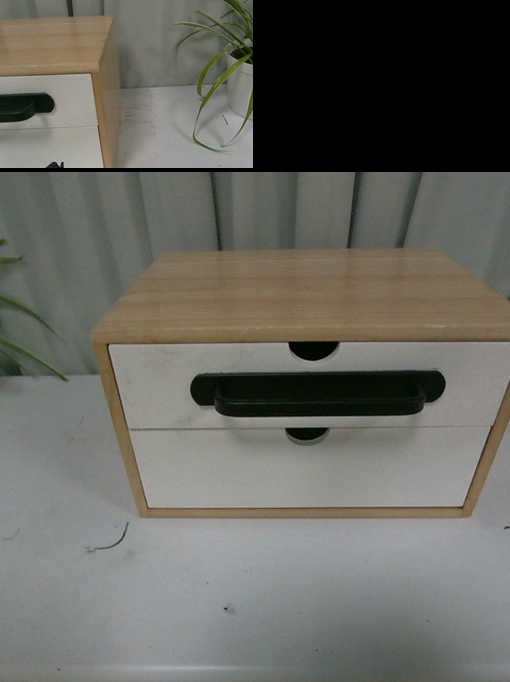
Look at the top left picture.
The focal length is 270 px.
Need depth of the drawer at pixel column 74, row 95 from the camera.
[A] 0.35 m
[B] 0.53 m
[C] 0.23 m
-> A
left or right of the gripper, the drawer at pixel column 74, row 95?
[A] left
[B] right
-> A
